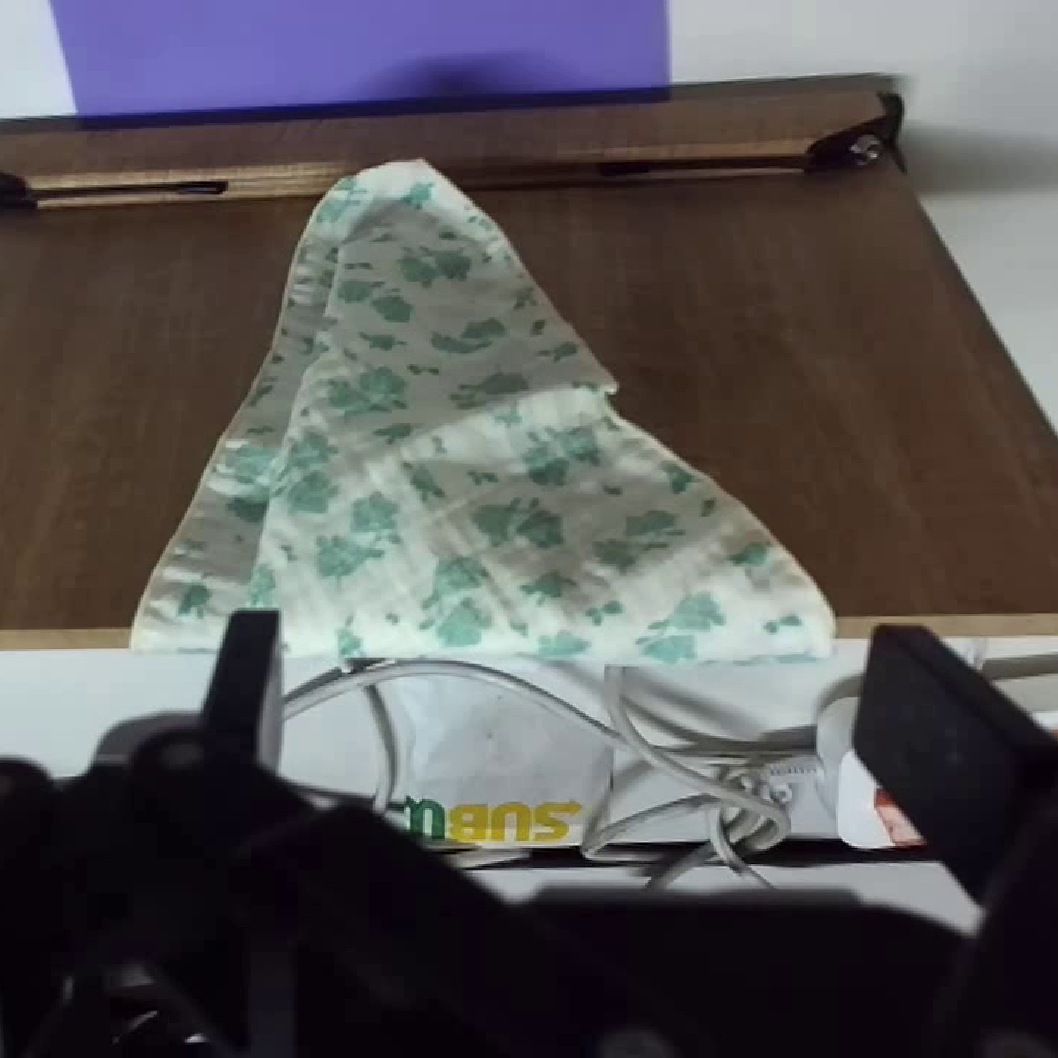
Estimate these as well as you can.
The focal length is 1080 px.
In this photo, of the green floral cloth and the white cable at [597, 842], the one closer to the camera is the green floral cloth.
